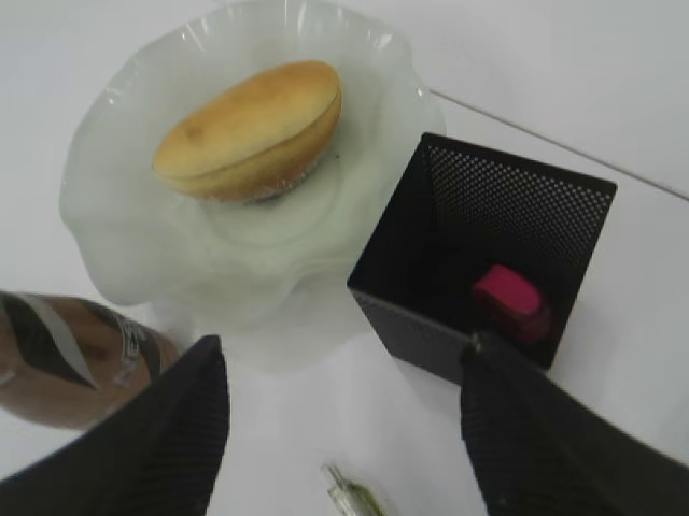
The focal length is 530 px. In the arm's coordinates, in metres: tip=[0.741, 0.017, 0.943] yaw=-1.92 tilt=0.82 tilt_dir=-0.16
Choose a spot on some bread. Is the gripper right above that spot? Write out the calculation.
Bread: pixel (254, 140)
Going straight down, the gripper lands at: (402, 401)
Gap right in the picture ≈ -0.070 m
Gap up in the picture ≈ 0.137 m
Picture right, in the arm's axes = (cos(yaw), sin(yaw)) = (cos(-1.92), sin(-1.92)) = (-0.342, -0.940)
Picture up, in the arm's axes = (-sin(yaw), cos(yaw)) = (0.940, -0.342)
Move = gap right * picture right + gap up * picture up = -0.070 * (-0.342, -0.940) + 0.137 * (0.940, -0.342) = (0.153, 0.019) m
New position = tip + move = (0.741, 0.017) + (0.153, 0.019) = (0.894, 0.036) m
Length of the move = sqrt(0.153^2 + 0.019^2) = 0.154 m
Lined up (within 0.02 m)? 0.154 >= 0.02, so no
